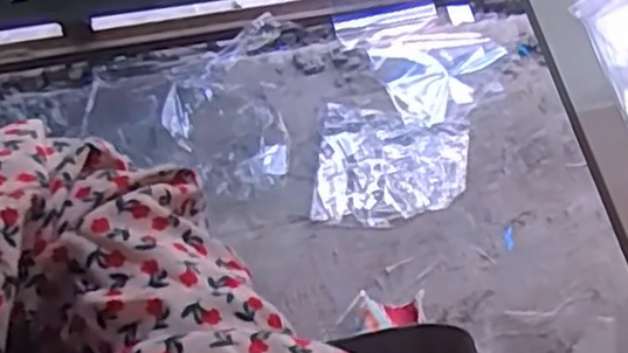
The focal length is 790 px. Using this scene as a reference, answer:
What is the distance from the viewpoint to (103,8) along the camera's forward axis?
58.31 inches

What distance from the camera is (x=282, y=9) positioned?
157.4 cm

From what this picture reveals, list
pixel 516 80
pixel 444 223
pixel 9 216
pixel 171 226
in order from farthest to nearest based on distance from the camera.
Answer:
pixel 516 80
pixel 444 223
pixel 171 226
pixel 9 216

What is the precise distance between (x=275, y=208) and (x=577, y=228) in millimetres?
500

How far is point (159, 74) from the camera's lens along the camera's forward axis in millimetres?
1536

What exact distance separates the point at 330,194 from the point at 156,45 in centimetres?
47.7

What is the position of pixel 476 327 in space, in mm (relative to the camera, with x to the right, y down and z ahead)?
(248, 229, 1181)

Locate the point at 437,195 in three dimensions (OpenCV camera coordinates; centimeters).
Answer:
(21.4, 3.3, 133.2)

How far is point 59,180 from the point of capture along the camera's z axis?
1.113ft

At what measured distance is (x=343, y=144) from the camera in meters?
1.402

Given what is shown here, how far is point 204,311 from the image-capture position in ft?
0.987

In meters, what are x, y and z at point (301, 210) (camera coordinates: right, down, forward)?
(-0.017, 0.056, 1.327)

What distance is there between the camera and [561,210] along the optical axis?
1.285 metres

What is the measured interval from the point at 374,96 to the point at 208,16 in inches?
14.88

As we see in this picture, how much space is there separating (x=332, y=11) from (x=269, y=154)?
366mm

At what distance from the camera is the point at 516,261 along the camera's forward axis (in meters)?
1.248

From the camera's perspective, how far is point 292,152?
1.404 metres

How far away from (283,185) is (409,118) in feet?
0.858

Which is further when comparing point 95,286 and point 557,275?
point 557,275

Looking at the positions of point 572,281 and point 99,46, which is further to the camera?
point 99,46

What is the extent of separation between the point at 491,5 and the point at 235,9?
1.722ft

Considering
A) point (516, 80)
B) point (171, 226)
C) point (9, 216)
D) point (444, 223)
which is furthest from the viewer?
point (516, 80)

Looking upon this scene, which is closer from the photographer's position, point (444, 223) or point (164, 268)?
point (164, 268)
